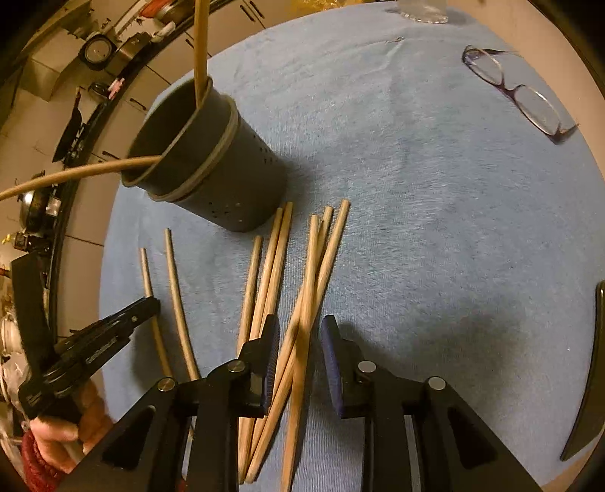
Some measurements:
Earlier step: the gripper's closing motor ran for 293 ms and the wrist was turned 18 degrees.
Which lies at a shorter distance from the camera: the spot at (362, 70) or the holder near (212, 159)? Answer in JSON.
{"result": "holder near (212, 159)"}
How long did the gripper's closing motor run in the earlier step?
293 ms
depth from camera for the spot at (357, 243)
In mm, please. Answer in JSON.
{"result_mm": 145}
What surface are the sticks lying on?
A table with a blue tablecloth
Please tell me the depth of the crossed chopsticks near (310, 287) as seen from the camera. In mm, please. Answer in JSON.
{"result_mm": 144}
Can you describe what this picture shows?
Two black gripper jaws reach over several wooden sticks on a blue cloth, with a grey perforated container, a pair of glasses and another hand-held black gripper nearby, and a kitchen in the background.
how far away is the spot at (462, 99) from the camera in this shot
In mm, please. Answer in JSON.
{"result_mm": 126}
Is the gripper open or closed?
The gripper is open.
